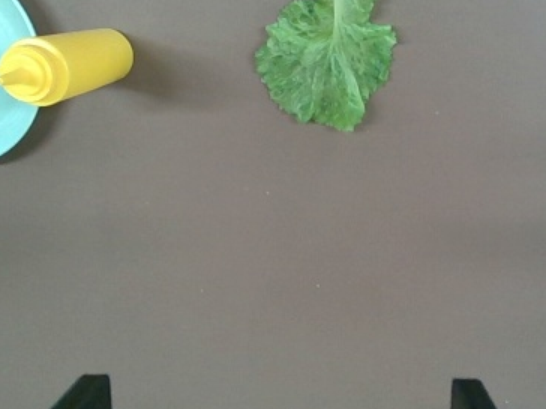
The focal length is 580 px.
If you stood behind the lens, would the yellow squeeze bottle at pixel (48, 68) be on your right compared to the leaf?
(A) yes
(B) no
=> (B) no
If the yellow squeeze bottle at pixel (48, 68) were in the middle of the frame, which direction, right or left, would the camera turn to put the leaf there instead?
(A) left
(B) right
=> (B) right
